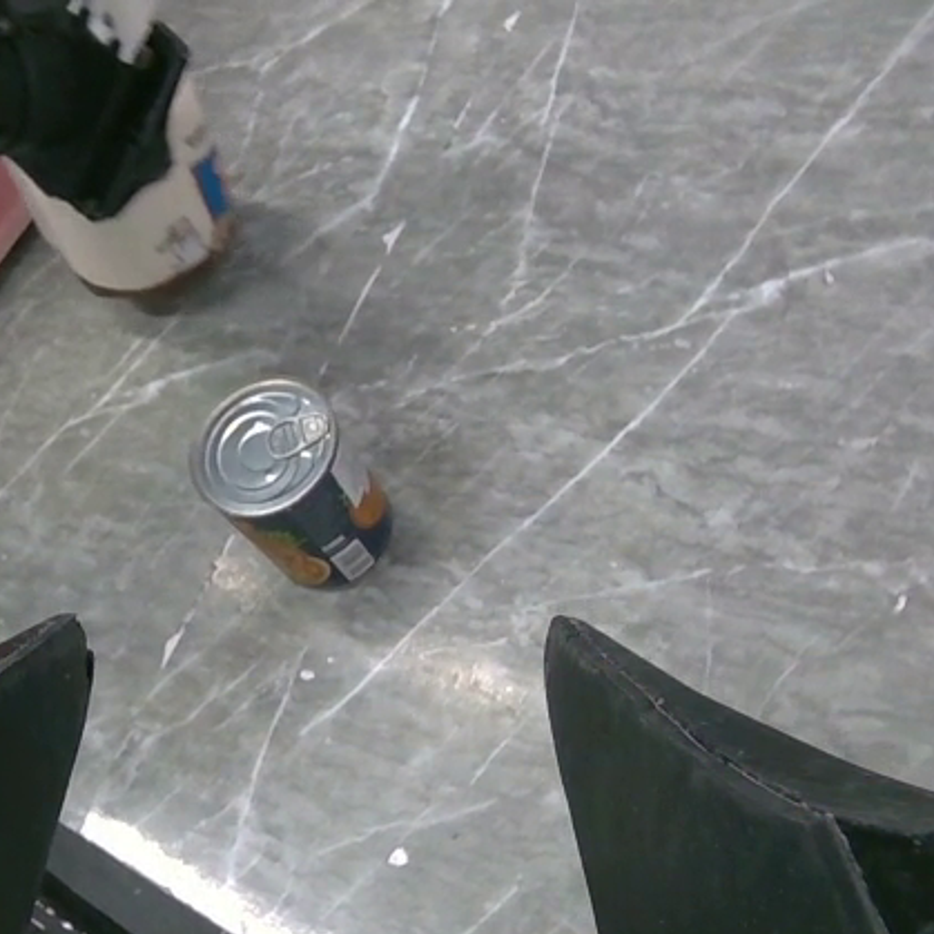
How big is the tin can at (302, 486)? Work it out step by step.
Actual size ~ 11.7 cm
Edges: (221, 405), (375, 559)
Apparent size = sqrt((375 - 221)**2 + (559 - 405)**2) = 218 px
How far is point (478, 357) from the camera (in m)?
0.523
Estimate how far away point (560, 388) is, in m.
0.498
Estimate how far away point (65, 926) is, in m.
0.467
